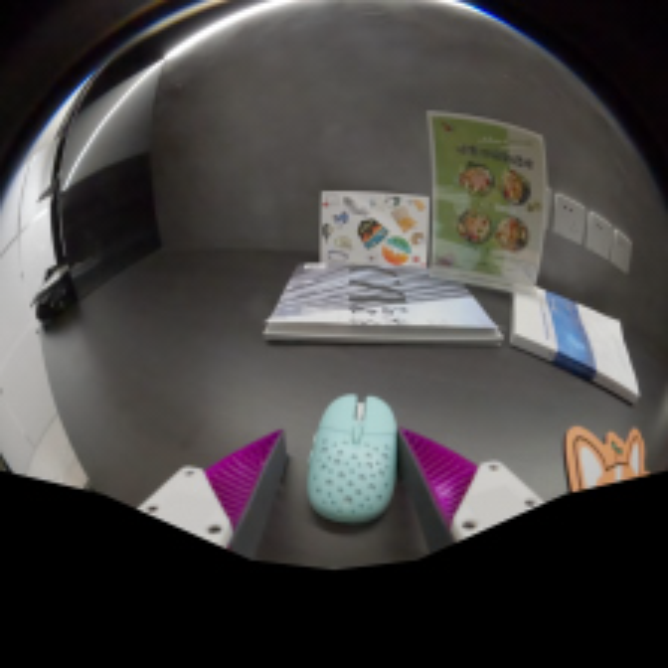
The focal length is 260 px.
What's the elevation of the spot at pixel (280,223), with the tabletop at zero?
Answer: 7.2 cm
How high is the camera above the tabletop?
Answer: 18.9 cm
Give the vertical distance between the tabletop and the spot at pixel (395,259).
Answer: 2.4 cm
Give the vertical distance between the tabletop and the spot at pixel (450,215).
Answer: 12.9 cm
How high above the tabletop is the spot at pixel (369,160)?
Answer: 21.8 cm
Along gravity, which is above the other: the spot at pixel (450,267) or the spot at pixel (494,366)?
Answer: the spot at pixel (450,267)
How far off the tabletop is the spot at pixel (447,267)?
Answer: 3.4 cm
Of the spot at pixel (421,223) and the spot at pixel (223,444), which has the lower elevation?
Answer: the spot at pixel (223,444)
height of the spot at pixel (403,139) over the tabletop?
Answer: 26.9 cm
